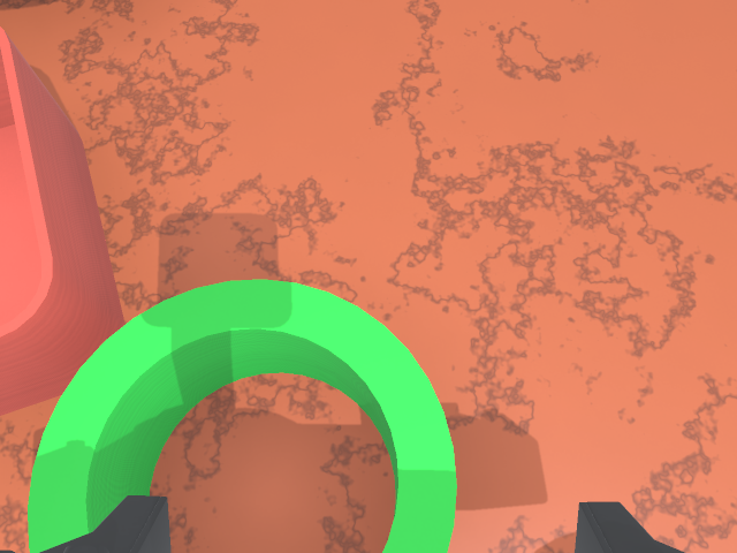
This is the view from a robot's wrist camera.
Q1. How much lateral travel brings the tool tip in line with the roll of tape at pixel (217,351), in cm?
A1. 4.4 cm to the left

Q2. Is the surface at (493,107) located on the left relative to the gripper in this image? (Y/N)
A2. N

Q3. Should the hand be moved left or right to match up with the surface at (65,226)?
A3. Left

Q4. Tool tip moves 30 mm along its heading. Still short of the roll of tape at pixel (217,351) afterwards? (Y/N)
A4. Y

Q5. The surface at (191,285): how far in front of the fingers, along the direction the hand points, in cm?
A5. Approx. 12.0 cm

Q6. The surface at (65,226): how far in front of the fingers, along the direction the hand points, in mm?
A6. Approx. 90 mm

